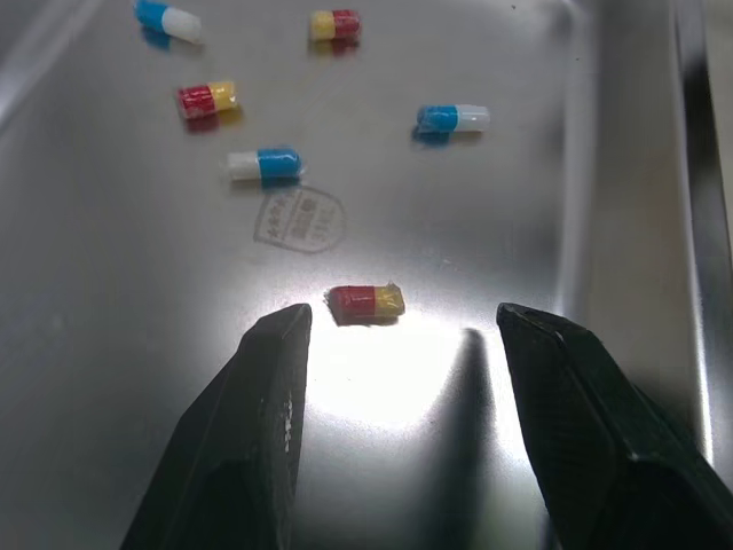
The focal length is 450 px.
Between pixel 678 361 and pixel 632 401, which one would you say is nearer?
pixel 632 401

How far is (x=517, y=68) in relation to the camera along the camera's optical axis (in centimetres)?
15.6

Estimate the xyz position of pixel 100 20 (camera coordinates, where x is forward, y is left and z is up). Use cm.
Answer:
(13.8, 8.3, 7.8)

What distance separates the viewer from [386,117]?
0.138 m

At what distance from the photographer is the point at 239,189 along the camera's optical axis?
11.9 cm

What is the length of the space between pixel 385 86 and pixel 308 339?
0.087m

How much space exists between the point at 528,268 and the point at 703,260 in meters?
0.039

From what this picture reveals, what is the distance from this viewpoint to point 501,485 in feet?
0.317

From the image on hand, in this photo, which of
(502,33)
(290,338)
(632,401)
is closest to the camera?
(632,401)

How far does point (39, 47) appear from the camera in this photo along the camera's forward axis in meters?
0.128

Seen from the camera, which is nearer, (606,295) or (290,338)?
(290,338)

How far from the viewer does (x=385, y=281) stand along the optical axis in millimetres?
114

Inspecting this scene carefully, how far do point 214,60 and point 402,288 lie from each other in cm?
9.2

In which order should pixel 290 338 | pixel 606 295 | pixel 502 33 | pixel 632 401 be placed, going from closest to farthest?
1. pixel 632 401
2. pixel 290 338
3. pixel 606 295
4. pixel 502 33

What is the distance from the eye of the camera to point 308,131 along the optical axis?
0.131 m

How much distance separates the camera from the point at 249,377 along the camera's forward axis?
0.071 m

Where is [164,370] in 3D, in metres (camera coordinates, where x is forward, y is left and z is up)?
(0.096, 0.043, -0.021)

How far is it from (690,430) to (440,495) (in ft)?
0.164

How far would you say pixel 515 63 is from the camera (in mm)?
157

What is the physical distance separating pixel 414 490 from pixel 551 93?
133mm

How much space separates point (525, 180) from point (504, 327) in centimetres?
5.1

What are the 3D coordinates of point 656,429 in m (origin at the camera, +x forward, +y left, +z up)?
(0.060, -0.039, -0.021)

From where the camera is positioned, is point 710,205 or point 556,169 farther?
point 556,169
